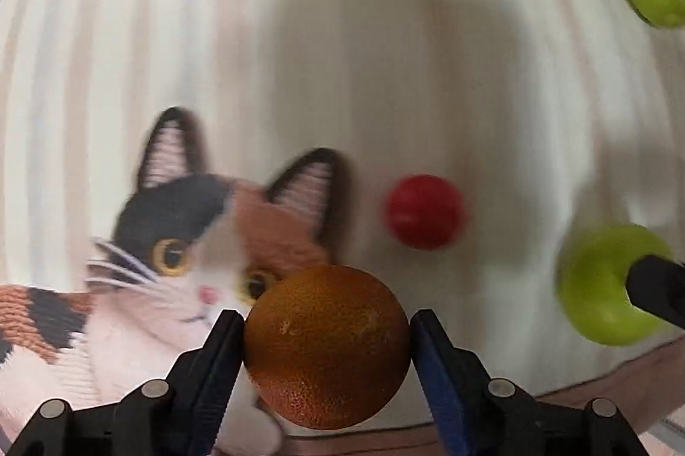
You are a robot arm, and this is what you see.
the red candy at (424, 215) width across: 0.030 m
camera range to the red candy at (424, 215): 0.126 m
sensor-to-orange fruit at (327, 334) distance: 0.096 m
